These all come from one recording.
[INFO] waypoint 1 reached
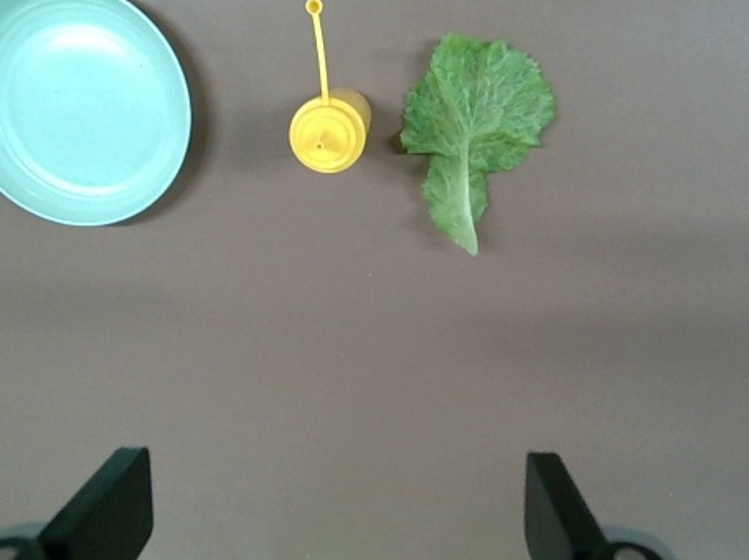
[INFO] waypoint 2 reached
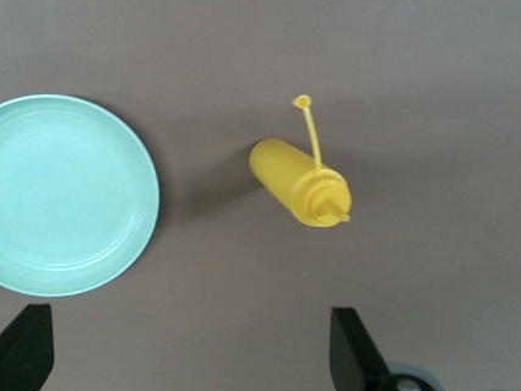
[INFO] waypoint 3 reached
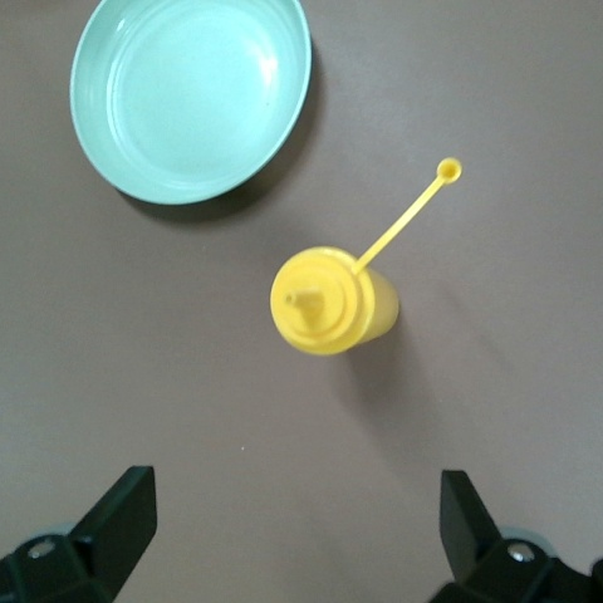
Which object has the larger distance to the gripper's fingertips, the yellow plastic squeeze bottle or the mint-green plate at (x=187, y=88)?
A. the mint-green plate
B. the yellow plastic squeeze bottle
A
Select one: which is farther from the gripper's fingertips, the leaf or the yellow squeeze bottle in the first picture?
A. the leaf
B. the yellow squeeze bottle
A
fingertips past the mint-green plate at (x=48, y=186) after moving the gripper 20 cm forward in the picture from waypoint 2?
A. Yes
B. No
B
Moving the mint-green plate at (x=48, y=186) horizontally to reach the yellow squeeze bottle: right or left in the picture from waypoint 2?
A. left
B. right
B
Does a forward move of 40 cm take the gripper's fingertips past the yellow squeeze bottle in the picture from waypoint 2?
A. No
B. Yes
B
